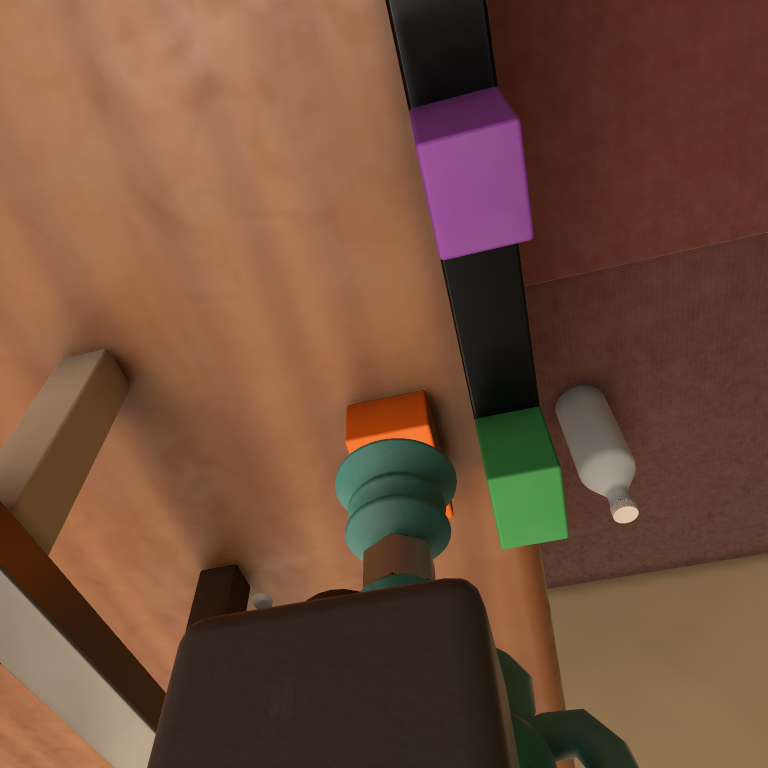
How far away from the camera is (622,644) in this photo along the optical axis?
153.1 cm

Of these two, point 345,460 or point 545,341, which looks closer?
point 345,460

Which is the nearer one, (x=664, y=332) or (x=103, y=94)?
(x=103, y=94)

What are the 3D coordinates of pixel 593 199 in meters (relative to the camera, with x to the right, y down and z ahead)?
(0.341, -0.300, 1.062)

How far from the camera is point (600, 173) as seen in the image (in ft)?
3.40

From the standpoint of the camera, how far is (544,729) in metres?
0.09

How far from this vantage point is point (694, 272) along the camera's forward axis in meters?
1.16

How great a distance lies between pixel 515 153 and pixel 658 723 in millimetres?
1486

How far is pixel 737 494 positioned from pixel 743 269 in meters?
0.59

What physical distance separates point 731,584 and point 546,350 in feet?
2.73

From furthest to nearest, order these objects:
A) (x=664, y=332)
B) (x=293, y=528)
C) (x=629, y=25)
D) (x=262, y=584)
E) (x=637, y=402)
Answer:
(x=637, y=402) → (x=664, y=332) → (x=629, y=25) → (x=262, y=584) → (x=293, y=528)

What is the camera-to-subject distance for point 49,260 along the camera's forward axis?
34.2 centimetres

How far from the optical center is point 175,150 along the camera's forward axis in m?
0.31

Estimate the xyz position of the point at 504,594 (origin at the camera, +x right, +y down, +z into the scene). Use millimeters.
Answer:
(96, 168, 520)

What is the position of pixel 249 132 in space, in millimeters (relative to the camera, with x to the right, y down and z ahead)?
(-63, -117, 305)

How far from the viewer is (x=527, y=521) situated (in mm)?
371

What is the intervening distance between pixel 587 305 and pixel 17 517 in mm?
1076

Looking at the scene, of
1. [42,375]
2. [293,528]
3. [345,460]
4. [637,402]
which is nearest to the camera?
[345,460]

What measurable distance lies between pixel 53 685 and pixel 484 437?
250 mm

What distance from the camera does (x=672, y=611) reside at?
5.132ft

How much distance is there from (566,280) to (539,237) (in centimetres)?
10.8

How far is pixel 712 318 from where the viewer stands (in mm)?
1214
